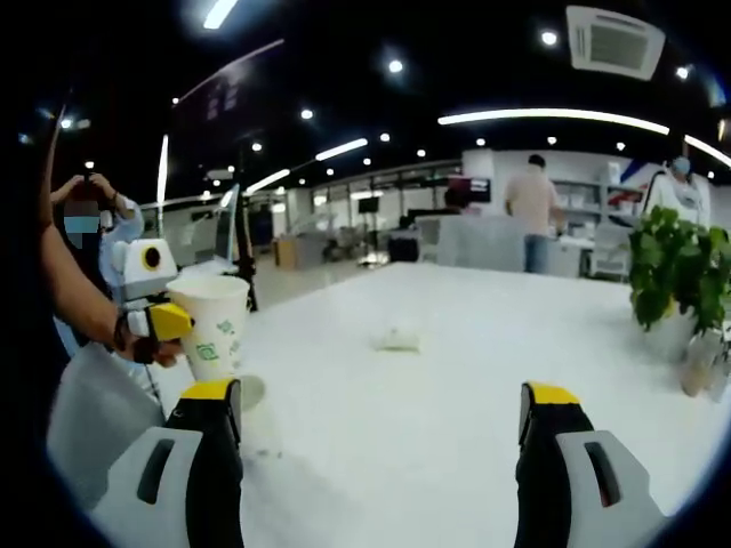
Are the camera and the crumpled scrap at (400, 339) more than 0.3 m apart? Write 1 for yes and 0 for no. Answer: 1
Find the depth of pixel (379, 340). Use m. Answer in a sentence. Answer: Seen from the camera, pixel (379, 340) lies at a depth of 0.46 m.
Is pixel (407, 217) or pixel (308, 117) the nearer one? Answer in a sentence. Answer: Of the two, pixel (407, 217) and pixel (308, 117), the one nearest the camera is pixel (308, 117).
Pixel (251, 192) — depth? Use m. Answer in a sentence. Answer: The picture puts pixel (251, 192) at a depth of 5.39 m.
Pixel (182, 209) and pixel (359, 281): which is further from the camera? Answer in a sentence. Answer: Comparing how far pixel (182, 209) and pixel (359, 281) are from the camera, the farther is pixel (182, 209).
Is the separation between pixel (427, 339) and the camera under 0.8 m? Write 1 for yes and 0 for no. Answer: 1
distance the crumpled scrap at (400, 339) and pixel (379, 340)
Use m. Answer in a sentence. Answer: The estimated distance from pixel (379, 340) to the crumpled scrap at (400, 339) is 0.05 m.
